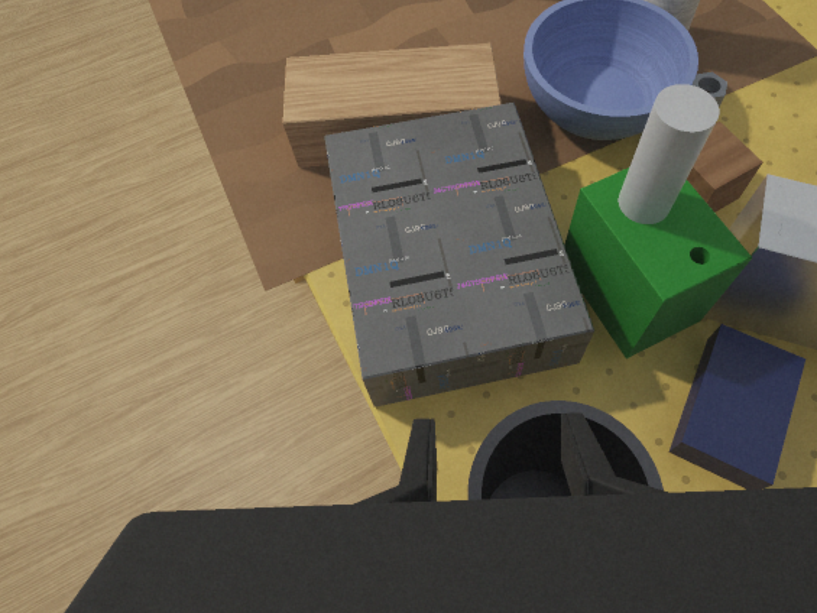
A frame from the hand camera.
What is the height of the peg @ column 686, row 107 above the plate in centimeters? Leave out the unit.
6

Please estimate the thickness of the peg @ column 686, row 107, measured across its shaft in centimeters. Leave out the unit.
2

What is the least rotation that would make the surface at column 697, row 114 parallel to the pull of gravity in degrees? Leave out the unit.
90

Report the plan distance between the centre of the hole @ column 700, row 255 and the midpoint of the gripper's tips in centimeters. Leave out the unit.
12

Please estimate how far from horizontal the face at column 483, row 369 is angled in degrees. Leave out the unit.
90

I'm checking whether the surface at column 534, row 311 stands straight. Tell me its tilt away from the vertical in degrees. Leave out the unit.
90

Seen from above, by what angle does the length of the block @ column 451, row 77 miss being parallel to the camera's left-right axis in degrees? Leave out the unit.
3

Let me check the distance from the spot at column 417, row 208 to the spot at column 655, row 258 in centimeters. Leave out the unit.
11

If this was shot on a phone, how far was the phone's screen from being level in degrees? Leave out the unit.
25

